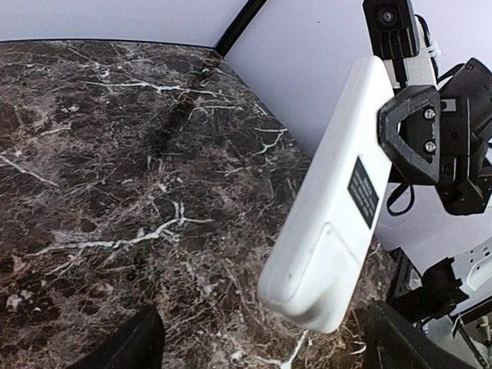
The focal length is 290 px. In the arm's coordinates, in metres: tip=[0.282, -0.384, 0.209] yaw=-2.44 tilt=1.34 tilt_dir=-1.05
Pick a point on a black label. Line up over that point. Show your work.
Black label: pixel (361, 189)
Spot straight below the gripper: (265, 320)
Error right in the picture ≈ 0.024 m
Error up in the picture ≈ 0.047 m
Picture right, in the arm's axes = (cos(yaw), sin(yaw)) = (cos(-2.44), sin(-2.44)) = (-0.764, -0.645)
Picture up, in the arm's axes = (-sin(yaw), cos(yaw)) = (0.645, -0.764)
Move = error right × picture right + error up × picture up = 0.024 × (-0.764, -0.645) + 0.047 × (0.645, -0.764) = (0.012, -0.051) m
New position = tip + move = (0.282, -0.384) + (0.012, -0.051) = (0.294, -0.435) m
Distance to move = √(0.012² + (-0.051)²) = 0.052 m
Lined up before moving (within 0.02 m)? 0.052 ≥ 0.02, so no
